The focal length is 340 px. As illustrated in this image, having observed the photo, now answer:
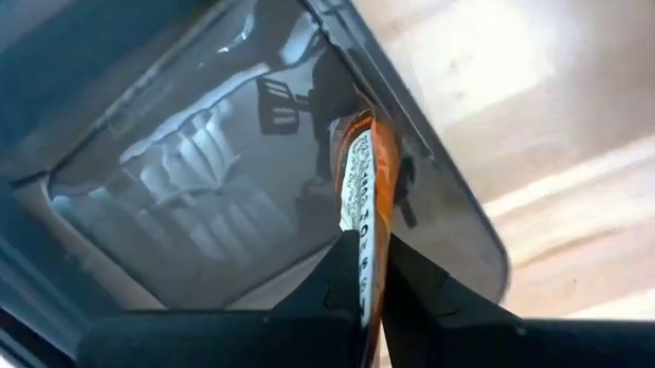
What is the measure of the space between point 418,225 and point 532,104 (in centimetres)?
7.7

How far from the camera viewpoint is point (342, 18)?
0.141m

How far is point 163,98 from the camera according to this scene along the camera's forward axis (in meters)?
0.159

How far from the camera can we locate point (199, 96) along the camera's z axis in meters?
0.158

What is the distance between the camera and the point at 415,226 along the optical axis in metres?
0.179

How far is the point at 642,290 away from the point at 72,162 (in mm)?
314

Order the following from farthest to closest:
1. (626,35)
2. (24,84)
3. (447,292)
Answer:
(24,84) → (626,35) → (447,292)

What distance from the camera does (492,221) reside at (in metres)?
0.175

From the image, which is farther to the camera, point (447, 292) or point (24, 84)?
point (24, 84)

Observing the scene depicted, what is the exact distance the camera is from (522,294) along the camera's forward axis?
0.193 meters

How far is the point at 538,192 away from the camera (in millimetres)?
167

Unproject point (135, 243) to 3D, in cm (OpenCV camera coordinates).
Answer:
(-11.0, 3.4, 19.5)

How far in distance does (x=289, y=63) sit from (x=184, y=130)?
0.199 ft

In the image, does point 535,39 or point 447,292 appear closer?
point 447,292

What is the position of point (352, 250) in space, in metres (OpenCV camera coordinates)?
(0.007, 0.017, 0.089)

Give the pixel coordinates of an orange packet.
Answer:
(363, 196)

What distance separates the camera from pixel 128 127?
16.6 centimetres

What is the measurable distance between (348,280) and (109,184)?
163 mm
